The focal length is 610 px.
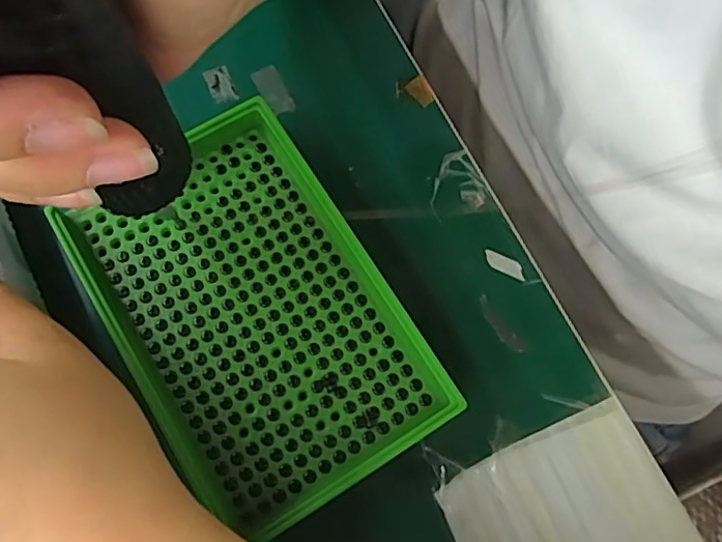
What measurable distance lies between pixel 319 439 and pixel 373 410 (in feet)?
0.070

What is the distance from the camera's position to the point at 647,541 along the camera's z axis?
0.224 meters

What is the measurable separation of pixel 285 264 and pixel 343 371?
0.146 ft

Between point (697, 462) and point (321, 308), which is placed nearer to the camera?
point (321, 308)

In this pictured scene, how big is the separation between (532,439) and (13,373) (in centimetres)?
17.6

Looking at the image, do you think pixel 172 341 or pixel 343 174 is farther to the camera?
pixel 343 174

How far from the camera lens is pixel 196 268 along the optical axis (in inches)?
8.72

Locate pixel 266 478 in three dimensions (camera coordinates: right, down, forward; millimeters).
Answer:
(-32, 70, 206)

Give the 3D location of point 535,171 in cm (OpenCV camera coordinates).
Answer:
(9.1, -5.2, 32.7)

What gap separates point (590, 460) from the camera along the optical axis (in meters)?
0.230

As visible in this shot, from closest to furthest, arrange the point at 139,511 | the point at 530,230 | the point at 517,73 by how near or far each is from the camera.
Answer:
the point at 139,511 < the point at 517,73 < the point at 530,230

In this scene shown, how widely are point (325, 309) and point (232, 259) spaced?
39 mm

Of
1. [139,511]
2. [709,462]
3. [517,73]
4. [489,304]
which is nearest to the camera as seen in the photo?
[139,511]

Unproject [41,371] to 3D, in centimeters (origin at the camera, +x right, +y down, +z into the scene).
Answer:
(-8.0, 2.5, 14.9)

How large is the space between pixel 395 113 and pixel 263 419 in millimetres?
138

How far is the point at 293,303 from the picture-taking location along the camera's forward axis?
0.222m

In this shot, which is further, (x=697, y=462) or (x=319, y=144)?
(x=697, y=462)

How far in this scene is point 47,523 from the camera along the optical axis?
0.430 ft

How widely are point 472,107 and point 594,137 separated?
10.6 cm

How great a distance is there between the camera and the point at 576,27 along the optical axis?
25.2 centimetres

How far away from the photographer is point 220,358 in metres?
0.214

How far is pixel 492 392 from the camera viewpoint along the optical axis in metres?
0.233

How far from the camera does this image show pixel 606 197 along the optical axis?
0.262 metres
